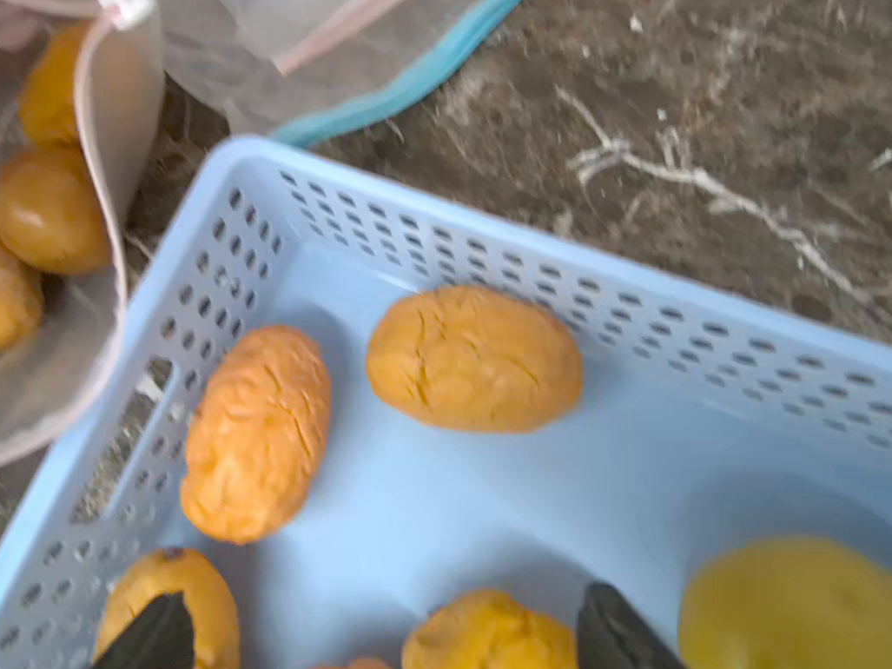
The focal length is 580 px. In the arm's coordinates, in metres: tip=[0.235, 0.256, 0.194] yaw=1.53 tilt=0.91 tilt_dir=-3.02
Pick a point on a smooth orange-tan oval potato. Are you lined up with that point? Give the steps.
Smooth orange-tan oval potato: at (266, 408)
Where the gripper would land if lowered vertically: (460, 595)
Offset right in the picture ≈ -0.076 m
Offset up in the picture ≈ 0.063 m
Picture right, in the arm's axes = (cos(yaw), sin(yaw)) = (cos(1.53), sin(1.53)) = (0.041, 0.999)
Picture up, in the arm's axes = (-sin(yaw), cos(yaw)) = (-0.999, 0.041)
Move = offset right × picture right + offset up × picture up = -0.076 × (0.041, 0.999) + 0.063 × (-0.999, 0.041) = (-0.066, -0.073) m
Target = tip + move = (0.235, 0.256) + (-0.066, -0.073) = (0.169, 0.183) m
Length of the move = √((-0.066)² + (-0.073)²) = 0.098 m
Lined up (within 0.02 m)? 0.098 ≥ 0.02, so no
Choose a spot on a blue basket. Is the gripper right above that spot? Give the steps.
Blue basket: at (746, 427)
Where the gripper would land if lowered vertically: (460, 595)
Offset right in the picture ≈ 0.122 m
Offset up in the picture ≈ 0.061 m
Picture right, in the arm's axes = (cos(yaw), sin(yaw)) = (cos(1.53), sin(1.53)) = (0.041, 0.999)
Picture up, in the arm's axes = (-sin(yaw), cos(yaw)) = (-0.999, 0.041)
Move = offset right × picture right + offset up × picture up = 0.122 × (0.041, 0.999) + 0.061 × (-0.999, 0.041) = (-0.056, 0.124) m
Target = tip + move = (0.235, 0.256) + (-0.056, 0.124) = (0.179, 0.380) m
Length of the move = √((-0.056)² + 0.124²) = 0.136 m
Lined up (within 0.02 m)? 0.136 ≥ 0.02, so no
